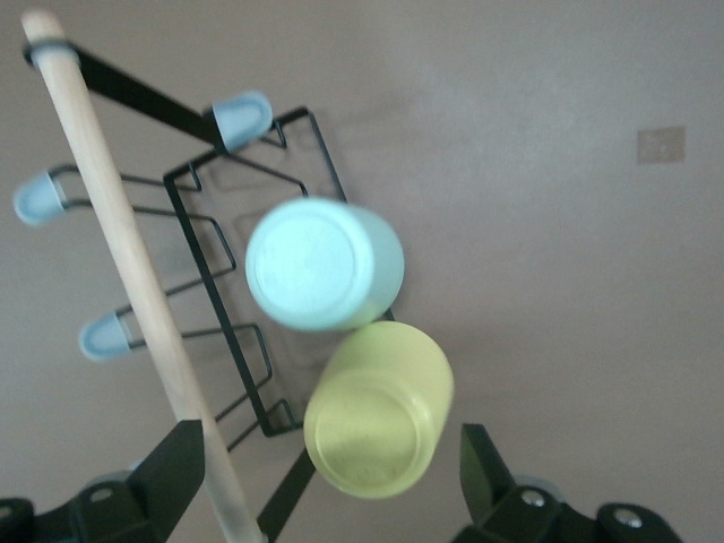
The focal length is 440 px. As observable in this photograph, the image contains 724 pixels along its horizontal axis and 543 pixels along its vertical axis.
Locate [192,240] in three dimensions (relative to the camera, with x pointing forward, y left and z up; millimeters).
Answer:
(352, 139, 27)

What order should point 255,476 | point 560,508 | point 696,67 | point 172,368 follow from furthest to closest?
point 255,476 → point 696,67 → point 172,368 → point 560,508

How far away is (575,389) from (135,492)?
11.67 inches

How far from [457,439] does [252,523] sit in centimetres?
19.7

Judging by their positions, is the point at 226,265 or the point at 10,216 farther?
the point at 10,216

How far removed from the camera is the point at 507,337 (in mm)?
322

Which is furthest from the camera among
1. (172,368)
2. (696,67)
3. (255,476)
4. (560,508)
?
(255,476)

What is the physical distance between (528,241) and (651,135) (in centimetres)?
10.6

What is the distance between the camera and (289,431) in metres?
0.350

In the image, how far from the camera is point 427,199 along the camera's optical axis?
324mm

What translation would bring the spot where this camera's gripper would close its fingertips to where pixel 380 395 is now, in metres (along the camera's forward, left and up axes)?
(0.010, -0.017, 0.011)

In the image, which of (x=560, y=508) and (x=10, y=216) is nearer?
(x=560, y=508)

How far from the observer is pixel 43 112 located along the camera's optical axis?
0.372 m

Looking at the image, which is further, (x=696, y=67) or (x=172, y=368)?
(x=696, y=67)

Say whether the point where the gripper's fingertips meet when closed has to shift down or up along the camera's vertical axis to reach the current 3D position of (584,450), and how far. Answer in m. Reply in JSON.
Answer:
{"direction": "down", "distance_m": 0.071}

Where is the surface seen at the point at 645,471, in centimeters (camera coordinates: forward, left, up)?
(31.3, -20.2, -14.3)

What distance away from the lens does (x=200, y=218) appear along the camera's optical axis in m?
0.353

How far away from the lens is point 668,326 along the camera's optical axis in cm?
30.3

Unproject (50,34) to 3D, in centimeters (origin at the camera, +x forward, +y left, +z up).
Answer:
(17.0, 12.3, 9.4)

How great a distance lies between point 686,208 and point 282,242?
0.914 ft

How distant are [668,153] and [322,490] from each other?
1.177ft

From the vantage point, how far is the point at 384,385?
0.174 m

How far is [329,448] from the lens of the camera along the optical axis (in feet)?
0.589

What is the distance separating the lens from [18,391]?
0.399 metres

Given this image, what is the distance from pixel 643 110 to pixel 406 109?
161 mm

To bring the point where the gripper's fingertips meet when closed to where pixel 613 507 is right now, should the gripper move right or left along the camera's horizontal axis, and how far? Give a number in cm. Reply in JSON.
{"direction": "right", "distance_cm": 6.8}

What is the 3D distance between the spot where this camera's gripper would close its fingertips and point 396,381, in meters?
0.031
